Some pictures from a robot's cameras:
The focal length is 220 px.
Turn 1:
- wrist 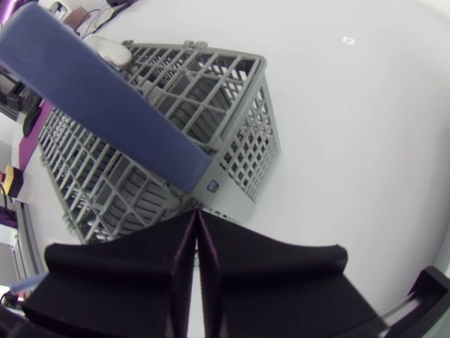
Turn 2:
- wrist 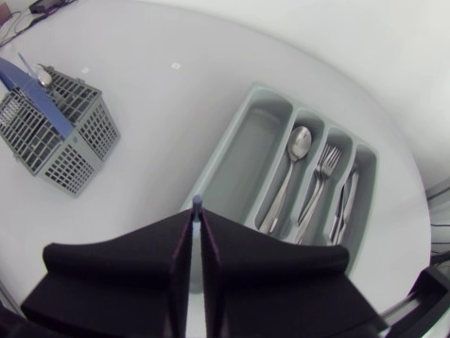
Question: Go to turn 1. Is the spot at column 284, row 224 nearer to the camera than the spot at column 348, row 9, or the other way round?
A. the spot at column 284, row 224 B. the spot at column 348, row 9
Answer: A

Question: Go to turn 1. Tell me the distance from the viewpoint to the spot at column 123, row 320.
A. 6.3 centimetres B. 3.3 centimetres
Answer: B

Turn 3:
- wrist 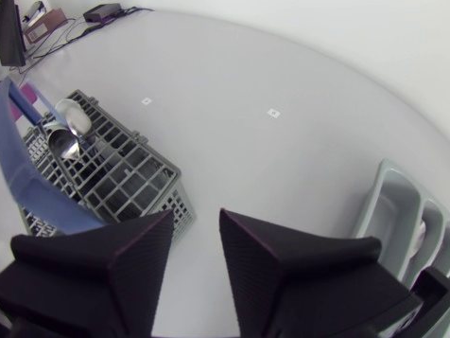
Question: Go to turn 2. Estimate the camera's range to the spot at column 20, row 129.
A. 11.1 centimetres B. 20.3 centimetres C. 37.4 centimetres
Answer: B

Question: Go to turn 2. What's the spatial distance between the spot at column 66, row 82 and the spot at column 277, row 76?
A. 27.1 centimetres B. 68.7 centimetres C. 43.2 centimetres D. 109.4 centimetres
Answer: C

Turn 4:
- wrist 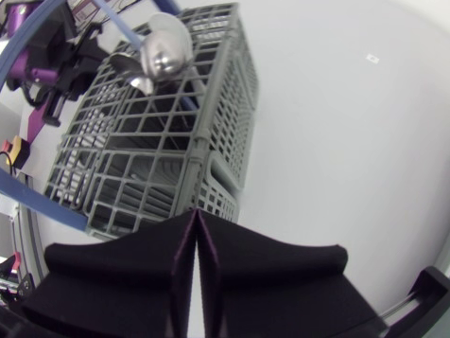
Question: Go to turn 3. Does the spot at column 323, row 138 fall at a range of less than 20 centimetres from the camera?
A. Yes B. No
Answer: B

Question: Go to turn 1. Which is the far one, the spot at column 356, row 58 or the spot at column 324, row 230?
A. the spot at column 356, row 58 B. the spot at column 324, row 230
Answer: A

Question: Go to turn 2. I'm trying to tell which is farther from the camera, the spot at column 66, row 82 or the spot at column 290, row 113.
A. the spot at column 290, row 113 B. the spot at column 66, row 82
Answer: A

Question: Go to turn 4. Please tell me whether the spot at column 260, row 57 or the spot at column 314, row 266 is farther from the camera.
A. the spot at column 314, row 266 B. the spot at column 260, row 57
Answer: B

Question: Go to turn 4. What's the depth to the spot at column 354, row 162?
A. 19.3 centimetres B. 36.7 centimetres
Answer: A

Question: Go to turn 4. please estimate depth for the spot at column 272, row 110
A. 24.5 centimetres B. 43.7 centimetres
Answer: A

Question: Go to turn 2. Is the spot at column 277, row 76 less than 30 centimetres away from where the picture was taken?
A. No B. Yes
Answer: A

